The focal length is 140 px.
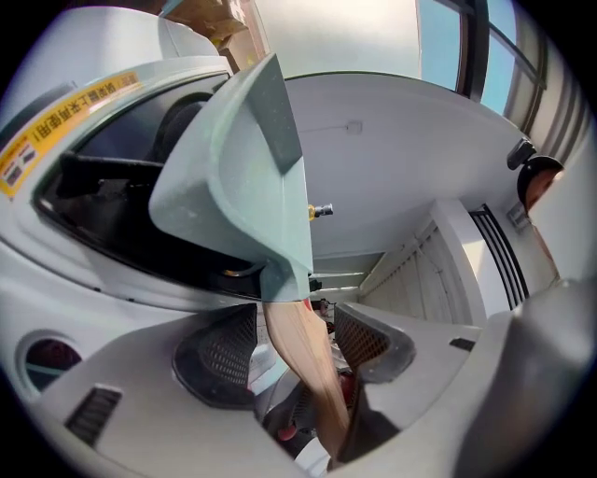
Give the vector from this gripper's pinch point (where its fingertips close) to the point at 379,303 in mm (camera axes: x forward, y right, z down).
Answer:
(3573, 2435, 1946)

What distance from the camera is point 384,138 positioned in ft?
2.704

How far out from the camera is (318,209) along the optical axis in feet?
1.397

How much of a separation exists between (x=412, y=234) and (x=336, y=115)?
1995mm

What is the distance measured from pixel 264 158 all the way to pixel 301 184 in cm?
6.5

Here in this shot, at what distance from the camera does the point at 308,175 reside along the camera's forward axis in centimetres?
114.2

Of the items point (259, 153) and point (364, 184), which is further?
point (364, 184)

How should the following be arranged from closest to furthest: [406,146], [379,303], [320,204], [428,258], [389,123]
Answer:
[389,123]
[406,146]
[320,204]
[428,258]
[379,303]

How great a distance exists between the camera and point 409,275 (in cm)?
224.5

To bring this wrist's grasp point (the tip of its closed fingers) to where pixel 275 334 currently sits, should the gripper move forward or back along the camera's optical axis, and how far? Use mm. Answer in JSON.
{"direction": "back", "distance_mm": 32}

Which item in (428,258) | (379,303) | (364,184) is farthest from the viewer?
(379,303)

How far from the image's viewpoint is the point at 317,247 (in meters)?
2.142

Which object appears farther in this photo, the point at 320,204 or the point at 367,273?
the point at 367,273

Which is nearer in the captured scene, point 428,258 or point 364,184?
point 364,184

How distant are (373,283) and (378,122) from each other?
162.20 inches

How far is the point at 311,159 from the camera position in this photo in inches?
39.88

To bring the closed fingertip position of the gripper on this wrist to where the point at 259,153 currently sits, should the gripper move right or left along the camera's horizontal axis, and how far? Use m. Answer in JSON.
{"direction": "left", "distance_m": 0.049}

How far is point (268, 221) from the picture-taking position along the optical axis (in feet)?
0.471

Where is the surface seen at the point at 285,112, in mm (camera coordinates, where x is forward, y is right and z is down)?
(136, -15, -151)

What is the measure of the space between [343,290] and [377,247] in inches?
120.41

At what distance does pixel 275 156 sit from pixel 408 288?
3233mm

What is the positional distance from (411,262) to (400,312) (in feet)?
4.039

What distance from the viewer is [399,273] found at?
258.1cm

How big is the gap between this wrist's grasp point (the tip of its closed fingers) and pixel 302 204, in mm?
121

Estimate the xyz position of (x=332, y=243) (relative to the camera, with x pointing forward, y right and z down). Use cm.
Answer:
(203.1, 50.5, 8.1)

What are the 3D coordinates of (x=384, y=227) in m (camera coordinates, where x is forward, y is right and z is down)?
(1.696, 1.149, -0.138)

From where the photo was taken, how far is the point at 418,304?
1.907 metres
